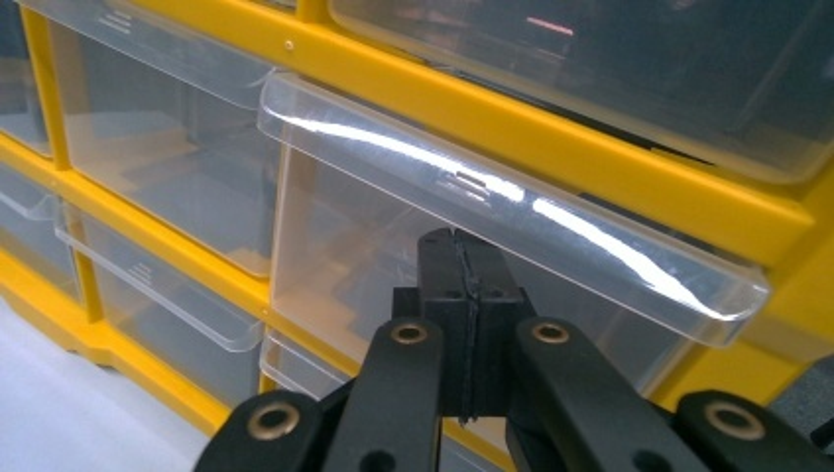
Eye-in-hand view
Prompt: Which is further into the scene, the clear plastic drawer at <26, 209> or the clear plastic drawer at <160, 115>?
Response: I think the clear plastic drawer at <26, 209>.

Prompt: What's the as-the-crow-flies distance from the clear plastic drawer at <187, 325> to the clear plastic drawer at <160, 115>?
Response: That's roughly 3.8 inches.

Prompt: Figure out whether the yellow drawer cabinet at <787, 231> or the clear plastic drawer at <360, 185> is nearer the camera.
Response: The yellow drawer cabinet is nearer.

